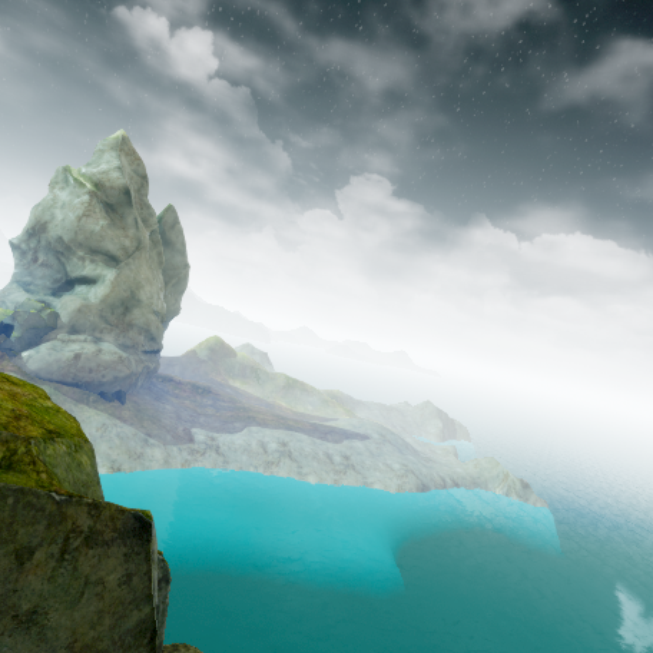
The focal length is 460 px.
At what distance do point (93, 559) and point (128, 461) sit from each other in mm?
36000

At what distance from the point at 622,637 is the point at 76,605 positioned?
186 feet

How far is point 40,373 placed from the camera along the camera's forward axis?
1665 inches

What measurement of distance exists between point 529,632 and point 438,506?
14.9m

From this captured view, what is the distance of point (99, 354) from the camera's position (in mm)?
45068

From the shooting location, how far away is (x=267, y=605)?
34.2 metres

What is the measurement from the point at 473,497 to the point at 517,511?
18.6 ft

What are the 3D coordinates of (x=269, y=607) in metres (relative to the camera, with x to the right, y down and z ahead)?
(-4.23, 21.51, 34.15)

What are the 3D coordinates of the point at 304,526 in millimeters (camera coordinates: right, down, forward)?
(-1853, 17649, 39611)

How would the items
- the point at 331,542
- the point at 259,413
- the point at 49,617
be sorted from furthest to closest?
1. the point at 259,413
2. the point at 331,542
3. the point at 49,617

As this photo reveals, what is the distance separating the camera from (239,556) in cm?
3559

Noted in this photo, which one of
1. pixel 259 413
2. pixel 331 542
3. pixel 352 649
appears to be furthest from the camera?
pixel 259 413

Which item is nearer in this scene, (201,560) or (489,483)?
(201,560)

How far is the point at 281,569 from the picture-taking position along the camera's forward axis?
35.6m

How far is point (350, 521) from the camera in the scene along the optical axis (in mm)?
41940

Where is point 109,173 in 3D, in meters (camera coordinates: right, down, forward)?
(-24.59, -17.26, 54.85)

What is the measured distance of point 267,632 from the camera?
33396 mm

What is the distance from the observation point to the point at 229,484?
43.9m

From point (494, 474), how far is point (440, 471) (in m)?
8.56

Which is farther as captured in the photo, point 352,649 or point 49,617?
point 352,649

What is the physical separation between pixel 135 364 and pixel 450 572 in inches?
1628

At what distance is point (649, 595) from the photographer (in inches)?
2338
